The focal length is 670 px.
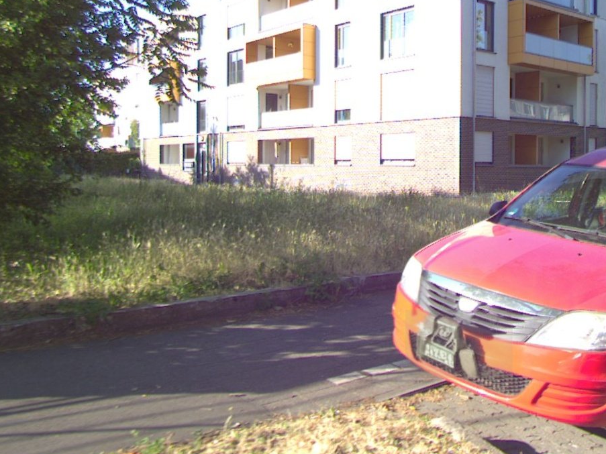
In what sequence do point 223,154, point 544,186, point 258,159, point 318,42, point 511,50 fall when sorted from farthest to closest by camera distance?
point 223,154 > point 258,159 > point 318,42 > point 511,50 > point 544,186

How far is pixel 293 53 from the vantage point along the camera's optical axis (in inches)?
1454

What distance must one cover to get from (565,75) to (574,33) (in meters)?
2.15

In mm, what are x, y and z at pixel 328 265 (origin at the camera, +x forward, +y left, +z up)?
(7766, -302, -422)

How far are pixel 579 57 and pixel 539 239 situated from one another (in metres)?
31.9

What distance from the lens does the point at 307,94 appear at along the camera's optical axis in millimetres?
40151

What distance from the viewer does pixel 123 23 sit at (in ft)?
42.4

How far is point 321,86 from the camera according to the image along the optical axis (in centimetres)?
3624

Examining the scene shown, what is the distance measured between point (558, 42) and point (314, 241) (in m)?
26.3

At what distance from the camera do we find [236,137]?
43.9 metres

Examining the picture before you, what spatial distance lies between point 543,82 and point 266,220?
29.5 m

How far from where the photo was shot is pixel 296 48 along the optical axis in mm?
39381

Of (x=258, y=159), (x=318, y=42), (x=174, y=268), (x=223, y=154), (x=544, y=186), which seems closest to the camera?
(x=544, y=186)

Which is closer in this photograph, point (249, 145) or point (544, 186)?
point (544, 186)

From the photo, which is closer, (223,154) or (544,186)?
(544,186)

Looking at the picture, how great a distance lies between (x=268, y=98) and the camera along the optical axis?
49.1m

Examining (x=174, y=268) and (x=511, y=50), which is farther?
(x=511, y=50)

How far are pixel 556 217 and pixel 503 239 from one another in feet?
2.02

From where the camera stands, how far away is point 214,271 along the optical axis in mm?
7071

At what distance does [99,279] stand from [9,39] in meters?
4.95

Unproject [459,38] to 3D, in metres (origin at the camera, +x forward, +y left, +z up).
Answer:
(28.23, -6.84, 7.95)

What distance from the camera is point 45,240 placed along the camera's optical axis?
1057cm

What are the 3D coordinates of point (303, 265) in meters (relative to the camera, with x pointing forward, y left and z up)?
(7.59, -0.02, -0.41)
